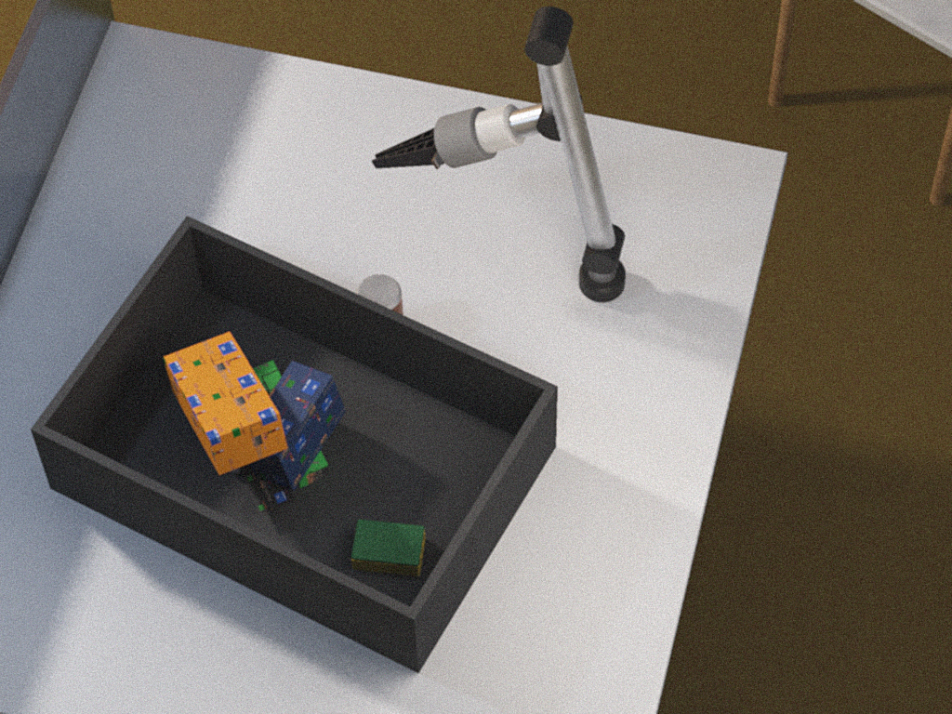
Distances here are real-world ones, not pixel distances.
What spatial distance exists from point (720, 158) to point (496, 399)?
1.937 feet

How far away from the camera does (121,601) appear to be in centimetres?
347.7

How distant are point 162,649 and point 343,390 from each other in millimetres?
471

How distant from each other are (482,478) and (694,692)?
92.6cm

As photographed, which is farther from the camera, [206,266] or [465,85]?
[465,85]

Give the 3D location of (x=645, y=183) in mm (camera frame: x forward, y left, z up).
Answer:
(3831, -258, 264)

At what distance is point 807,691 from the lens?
431.4 centimetres

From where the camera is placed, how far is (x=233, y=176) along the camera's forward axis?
3.849 metres

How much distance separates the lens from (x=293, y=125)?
3.898 m

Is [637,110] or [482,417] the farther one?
[637,110]

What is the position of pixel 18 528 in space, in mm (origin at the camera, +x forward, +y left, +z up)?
(3539, 643, -241)

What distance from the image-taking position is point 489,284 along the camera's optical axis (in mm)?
3741

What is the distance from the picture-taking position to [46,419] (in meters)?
3.434

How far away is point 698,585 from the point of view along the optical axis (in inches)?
174.09

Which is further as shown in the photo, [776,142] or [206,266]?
[776,142]

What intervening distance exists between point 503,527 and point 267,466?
1.112 ft

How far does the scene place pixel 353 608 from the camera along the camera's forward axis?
3346mm

